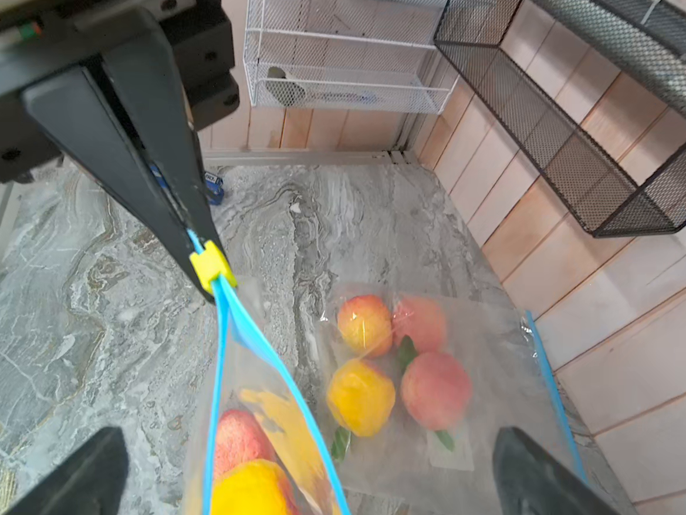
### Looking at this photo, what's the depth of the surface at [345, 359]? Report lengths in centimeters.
49.0 centimeters.

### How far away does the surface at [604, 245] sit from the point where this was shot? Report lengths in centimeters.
50.4 centimeters.

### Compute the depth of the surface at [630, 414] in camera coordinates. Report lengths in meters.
0.502 meters.

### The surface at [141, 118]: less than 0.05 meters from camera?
No.

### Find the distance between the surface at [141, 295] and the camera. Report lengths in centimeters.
49.1 centimeters.

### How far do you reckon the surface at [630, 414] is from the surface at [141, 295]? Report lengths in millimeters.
606 millimeters.

